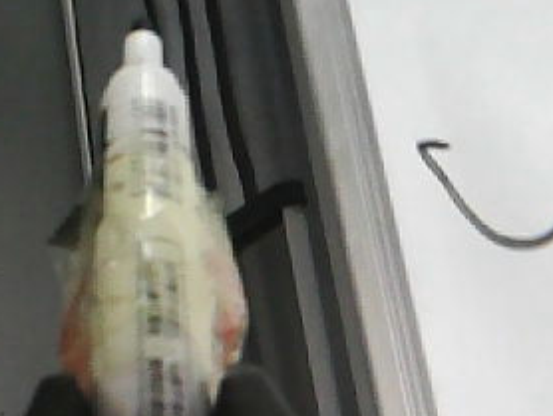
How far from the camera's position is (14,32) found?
117.7 centimetres

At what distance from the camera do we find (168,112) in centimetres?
15.4

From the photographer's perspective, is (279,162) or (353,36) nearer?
(353,36)

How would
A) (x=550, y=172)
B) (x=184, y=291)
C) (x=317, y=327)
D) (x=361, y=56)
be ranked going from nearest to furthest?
(x=184, y=291) → (x=550, y=172) → (x=361, y=56) → (x=317, y=327)

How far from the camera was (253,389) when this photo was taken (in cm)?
10.9

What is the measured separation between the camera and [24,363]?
1.08 m

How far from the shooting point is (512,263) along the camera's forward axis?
0.32 meters

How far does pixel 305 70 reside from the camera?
362mm

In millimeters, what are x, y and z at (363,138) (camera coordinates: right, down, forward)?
(30, -24, 346)

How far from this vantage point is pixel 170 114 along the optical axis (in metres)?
0.15

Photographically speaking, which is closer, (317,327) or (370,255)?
(370,255)

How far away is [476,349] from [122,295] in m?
0.22

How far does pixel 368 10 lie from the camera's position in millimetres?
354

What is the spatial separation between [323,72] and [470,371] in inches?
4.52

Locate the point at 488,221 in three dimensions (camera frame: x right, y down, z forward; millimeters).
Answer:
(67, 4, 322)

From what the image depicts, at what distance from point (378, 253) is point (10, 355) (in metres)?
0.82

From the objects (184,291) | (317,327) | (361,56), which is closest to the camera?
(184,291)

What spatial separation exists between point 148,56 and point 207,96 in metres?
0.36

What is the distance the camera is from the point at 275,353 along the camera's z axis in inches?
19.45

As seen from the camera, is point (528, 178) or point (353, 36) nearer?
point (528, 178)

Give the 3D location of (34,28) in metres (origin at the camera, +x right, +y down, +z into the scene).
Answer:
(-0.301, -0.224, 1.188)

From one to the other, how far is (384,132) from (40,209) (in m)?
0.85

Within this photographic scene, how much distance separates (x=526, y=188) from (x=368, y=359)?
0.245 ft
